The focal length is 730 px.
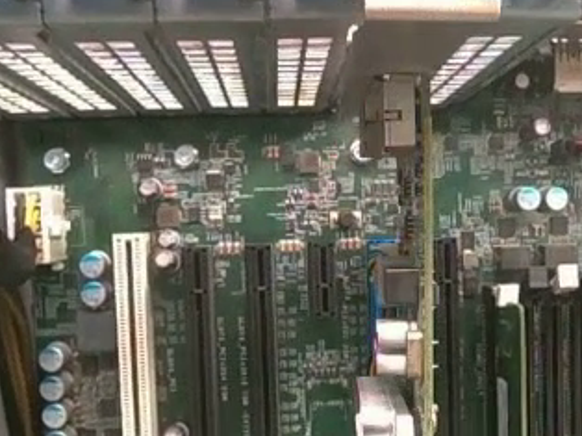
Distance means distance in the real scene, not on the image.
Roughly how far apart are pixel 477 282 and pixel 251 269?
0.256 feet

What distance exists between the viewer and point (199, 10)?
140 millimetres

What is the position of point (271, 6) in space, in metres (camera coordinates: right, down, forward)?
(-0.003, -0.039, 0.140)

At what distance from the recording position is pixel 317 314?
239 millimetres

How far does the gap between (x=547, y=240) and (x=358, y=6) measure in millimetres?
141

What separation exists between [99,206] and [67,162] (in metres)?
0.018

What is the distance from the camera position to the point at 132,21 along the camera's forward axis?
14.0cm

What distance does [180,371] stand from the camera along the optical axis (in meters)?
0.245

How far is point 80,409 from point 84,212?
65mm

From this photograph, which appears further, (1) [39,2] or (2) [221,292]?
(2) [221,292]

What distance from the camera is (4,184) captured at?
0.812ft

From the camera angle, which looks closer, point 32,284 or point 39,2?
point 39,2

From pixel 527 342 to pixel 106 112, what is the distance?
158mm

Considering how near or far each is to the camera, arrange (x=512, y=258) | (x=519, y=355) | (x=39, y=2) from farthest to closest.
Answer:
(x=512, y=258) → (x=519, y=355) → (x=39, y=2)

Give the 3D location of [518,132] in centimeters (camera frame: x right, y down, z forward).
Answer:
(7.9, -2.9, 24.9)

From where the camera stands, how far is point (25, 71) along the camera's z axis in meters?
0.179

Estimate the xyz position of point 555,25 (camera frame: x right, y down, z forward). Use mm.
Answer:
(53, -39, 146)

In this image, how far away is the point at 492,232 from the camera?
249 millimetres

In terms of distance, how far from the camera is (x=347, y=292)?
24.7 centimetres

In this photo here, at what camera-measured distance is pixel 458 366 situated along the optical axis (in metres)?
0.245

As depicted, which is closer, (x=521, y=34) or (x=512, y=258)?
(x=521, y=34)

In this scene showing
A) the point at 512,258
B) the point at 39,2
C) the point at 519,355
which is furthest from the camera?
the point at 512,258
